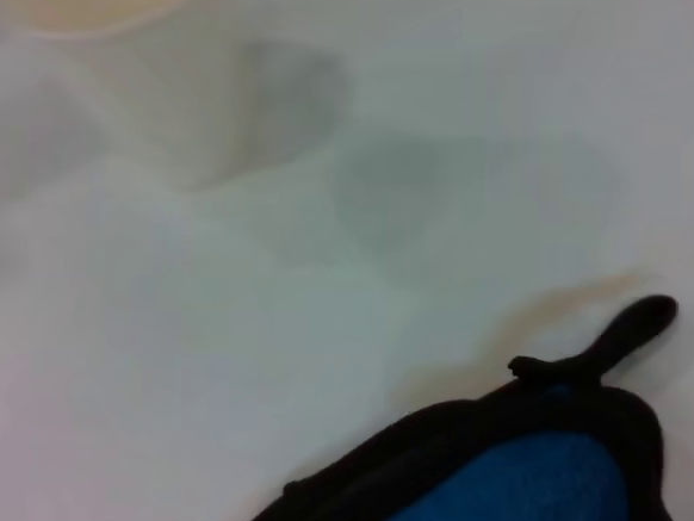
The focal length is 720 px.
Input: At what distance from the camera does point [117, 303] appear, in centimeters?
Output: 25.3 cm.
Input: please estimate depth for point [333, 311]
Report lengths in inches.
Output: 9.5 in.
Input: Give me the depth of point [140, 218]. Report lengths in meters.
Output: 0.270 m.
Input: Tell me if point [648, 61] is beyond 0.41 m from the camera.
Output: No.
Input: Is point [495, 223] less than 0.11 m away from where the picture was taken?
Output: No.
